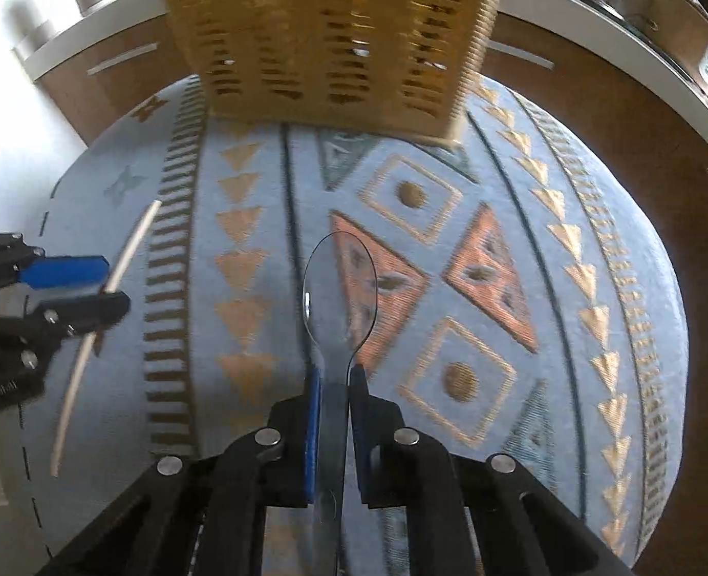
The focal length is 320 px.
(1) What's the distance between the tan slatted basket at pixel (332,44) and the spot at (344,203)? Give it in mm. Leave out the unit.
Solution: 92
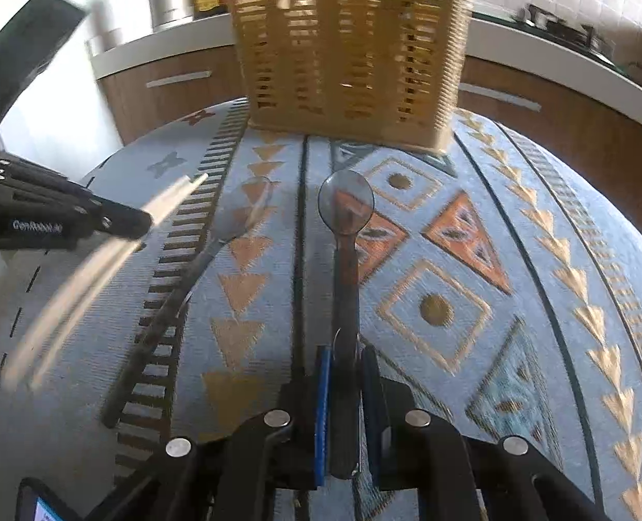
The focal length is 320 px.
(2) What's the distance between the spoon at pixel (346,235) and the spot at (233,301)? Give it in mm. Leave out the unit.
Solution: 69
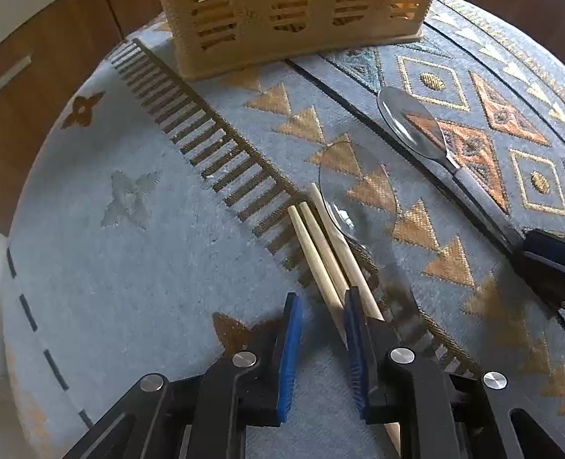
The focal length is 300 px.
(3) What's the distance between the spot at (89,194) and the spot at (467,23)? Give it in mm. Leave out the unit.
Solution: 341
